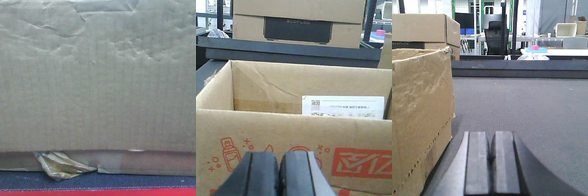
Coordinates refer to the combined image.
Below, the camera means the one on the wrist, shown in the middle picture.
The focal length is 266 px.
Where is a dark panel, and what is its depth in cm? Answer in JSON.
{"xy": [298, 30], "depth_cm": 97.2}
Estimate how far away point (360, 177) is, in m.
0.21
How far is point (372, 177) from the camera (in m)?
0.21
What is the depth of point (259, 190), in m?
0.08
